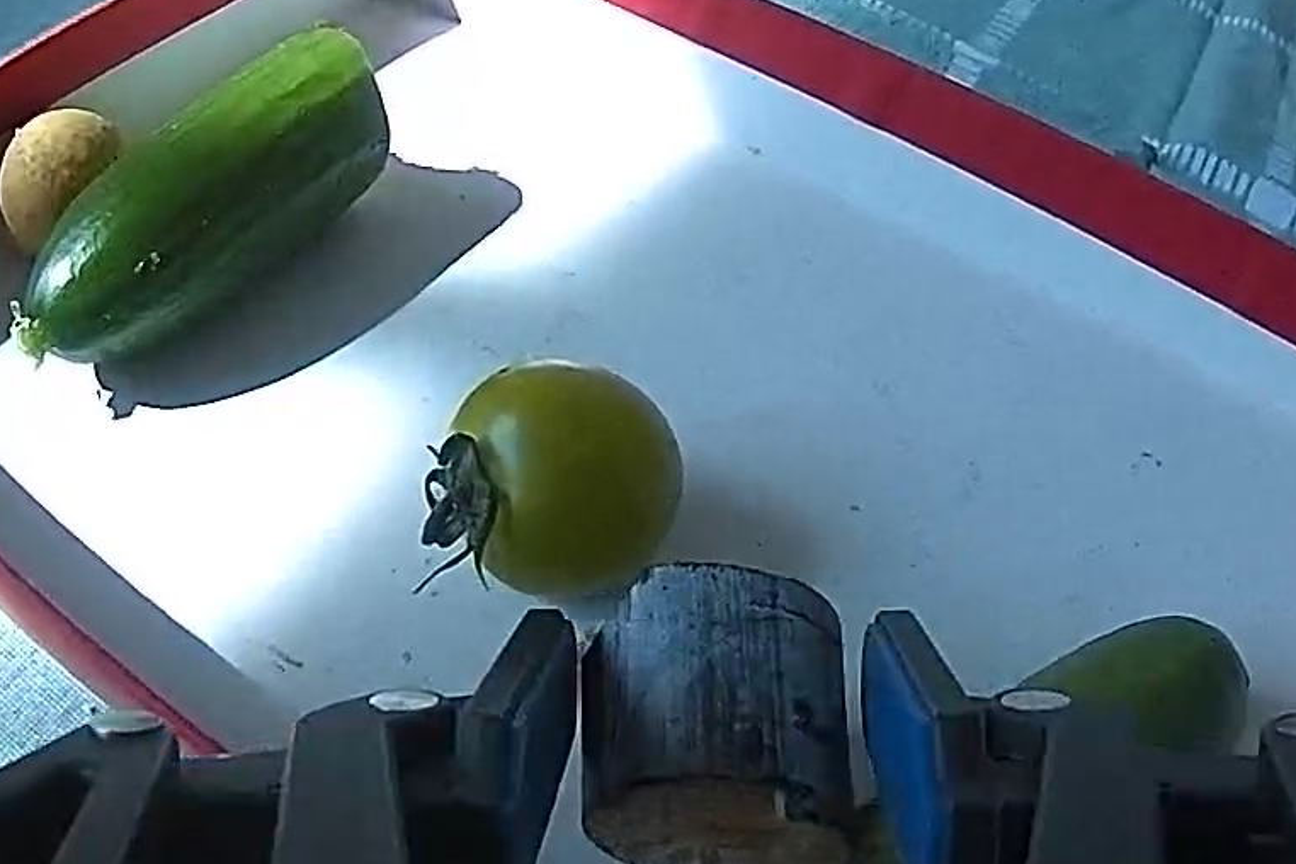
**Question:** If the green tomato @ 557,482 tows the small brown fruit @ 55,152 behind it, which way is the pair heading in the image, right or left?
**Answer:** right

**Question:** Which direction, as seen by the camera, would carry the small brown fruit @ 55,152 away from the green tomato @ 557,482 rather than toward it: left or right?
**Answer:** left

